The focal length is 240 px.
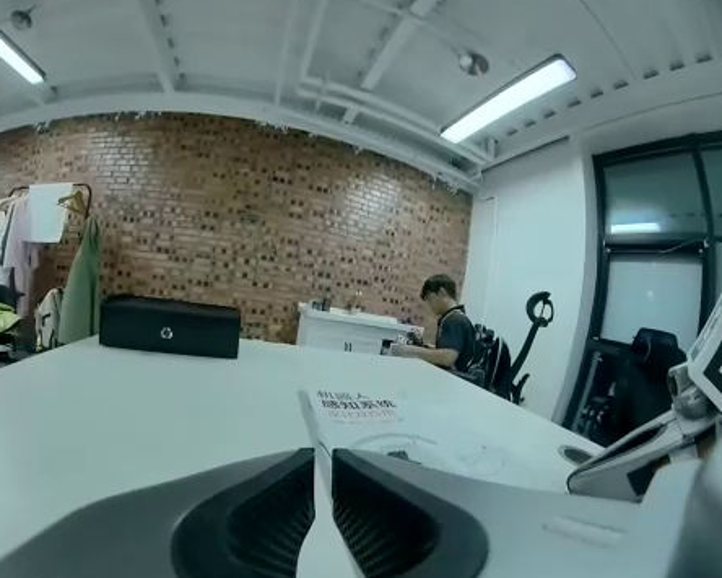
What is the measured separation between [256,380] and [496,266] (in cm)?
267.1

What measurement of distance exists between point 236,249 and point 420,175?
2.03 m

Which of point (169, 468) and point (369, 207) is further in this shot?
point (369, 207)

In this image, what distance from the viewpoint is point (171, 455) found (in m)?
0.12

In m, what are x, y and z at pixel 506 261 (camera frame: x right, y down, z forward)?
(1.445, -0.305, 2.353)

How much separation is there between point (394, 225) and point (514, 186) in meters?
1.32

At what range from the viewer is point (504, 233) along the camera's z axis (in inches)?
94.86

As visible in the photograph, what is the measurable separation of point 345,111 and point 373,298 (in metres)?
1.87

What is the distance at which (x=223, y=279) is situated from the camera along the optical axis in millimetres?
1883

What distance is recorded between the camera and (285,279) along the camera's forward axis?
2.08m

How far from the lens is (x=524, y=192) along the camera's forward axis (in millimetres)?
2231

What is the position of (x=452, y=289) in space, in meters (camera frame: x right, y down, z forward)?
(0.565, -0.009, 1.506)

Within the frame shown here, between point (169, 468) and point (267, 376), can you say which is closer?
point (169, 468)

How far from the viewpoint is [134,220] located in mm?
1574

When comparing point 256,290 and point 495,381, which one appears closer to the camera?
point 495,381

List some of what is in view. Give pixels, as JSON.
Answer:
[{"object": "book", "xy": [369, 419]}]

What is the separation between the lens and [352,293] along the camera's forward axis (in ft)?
7.62

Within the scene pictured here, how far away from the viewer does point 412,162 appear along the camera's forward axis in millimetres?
2518
